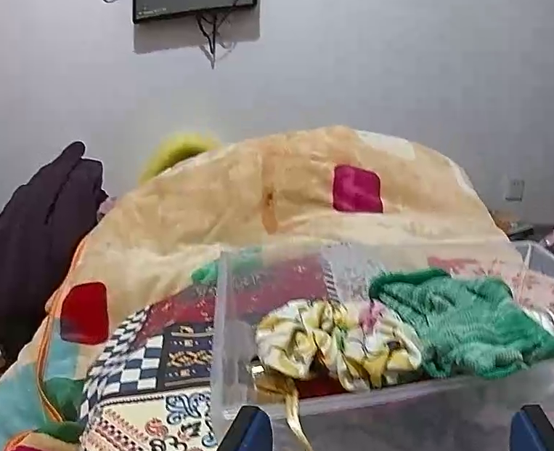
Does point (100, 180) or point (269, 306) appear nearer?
point (269, 306)

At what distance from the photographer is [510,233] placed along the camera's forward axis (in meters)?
1.35

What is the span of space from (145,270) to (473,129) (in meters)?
1.41

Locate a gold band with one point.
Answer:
(306, 448)

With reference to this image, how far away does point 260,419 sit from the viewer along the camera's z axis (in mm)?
107

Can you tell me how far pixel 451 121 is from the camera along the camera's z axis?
5.153ft

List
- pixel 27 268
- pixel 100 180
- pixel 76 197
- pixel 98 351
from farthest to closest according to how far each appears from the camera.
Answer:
pixel 100 180, pixel 76 197, pixel 27 268, pixel 98 351

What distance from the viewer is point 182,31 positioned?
138.6 cm

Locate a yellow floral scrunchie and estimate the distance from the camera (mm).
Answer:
(335, 339), 192 mm

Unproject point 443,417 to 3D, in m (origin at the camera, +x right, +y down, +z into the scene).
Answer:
(0.075, 0.089, 0.183)

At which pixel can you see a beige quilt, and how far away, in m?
(284, 193), 0.717 m

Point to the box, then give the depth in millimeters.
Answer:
(393, 433), 182 millimeters

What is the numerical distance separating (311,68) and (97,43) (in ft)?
2.47

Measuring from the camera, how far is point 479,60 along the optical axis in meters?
1.48

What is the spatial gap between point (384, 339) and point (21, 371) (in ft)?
1.76

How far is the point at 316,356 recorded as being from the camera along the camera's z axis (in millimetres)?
189

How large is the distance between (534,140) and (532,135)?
0.02m

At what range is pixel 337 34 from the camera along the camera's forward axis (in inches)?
56.25

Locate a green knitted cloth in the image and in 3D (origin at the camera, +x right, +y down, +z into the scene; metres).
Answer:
(465, 324), at (0.084, 0.044, 0.184)

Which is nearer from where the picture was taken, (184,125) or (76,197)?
(76,197)

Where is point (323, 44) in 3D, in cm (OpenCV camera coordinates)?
(12.7, -62.1, 143.9)

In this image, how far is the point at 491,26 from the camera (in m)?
1.43
